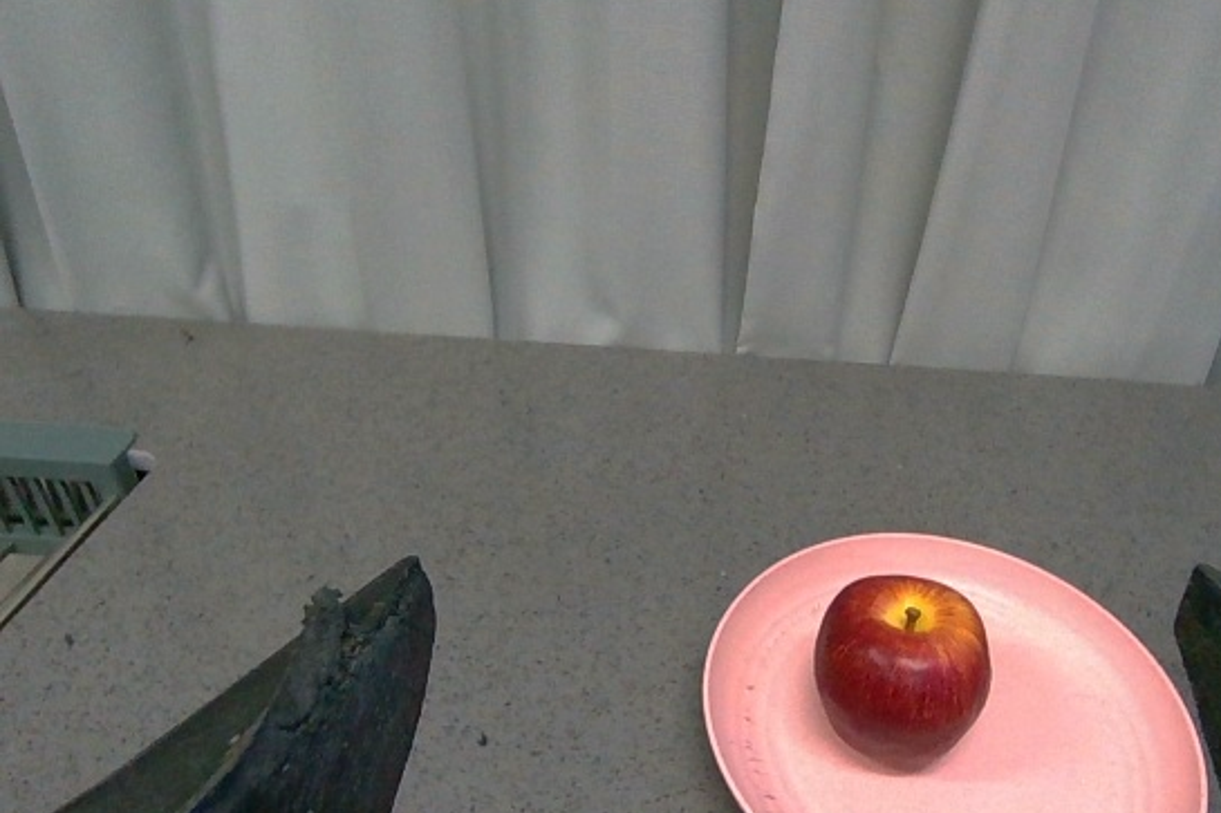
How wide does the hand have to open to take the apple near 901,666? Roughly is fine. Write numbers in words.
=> Eight centimetres
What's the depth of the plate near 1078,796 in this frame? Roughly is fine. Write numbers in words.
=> Forty centimetres
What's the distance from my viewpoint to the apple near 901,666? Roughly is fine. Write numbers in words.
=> Thirty-seven centimetres
